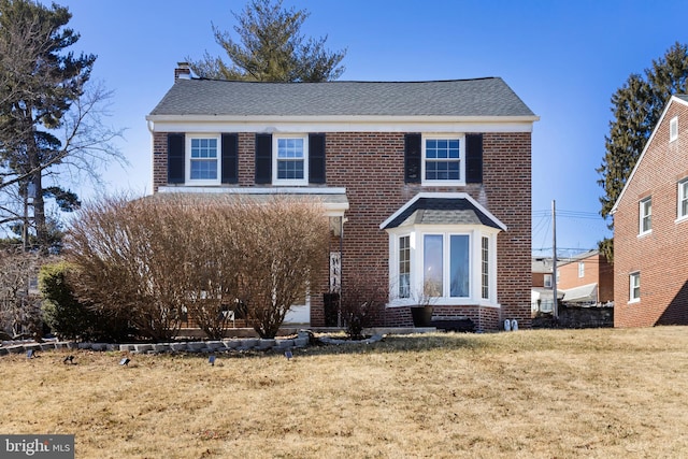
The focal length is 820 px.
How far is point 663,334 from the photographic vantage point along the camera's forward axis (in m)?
16.1

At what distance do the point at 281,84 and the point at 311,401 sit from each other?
14836 millimetres

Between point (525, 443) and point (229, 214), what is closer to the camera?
point (525, 443)

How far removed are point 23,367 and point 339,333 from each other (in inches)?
246

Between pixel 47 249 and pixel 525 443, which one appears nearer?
pixel 525 443

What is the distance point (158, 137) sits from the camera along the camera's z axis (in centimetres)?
2078

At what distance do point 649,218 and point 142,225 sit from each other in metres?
17.3

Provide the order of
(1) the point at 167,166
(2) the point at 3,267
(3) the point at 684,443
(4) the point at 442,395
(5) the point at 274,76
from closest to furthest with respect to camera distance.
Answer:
(3) the point at 684,443, (4) the point at 442,395, (2) the point at 3,267, (1) the point at 167,166, (5) the point at 274,76

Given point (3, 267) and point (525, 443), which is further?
point (3, 267)

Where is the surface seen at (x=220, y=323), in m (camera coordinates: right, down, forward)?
(-2.29, 1.74, 15.30)

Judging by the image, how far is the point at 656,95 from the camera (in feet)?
140

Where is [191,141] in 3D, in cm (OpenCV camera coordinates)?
(-385, -223, 2086)

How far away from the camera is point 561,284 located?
5675cm

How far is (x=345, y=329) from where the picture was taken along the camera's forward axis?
17.6 m

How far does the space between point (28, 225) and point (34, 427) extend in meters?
15.7

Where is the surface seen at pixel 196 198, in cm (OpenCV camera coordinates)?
(-294, -62, 1642)

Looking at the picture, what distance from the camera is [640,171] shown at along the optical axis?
2644cm

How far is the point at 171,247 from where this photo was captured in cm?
1470

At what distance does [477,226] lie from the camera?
18.9 metres

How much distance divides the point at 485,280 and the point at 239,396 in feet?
32.2

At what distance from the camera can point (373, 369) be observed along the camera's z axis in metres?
12.3

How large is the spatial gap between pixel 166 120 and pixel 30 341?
7.00 metres

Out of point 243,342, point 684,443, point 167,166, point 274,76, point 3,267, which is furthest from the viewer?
point 274,76
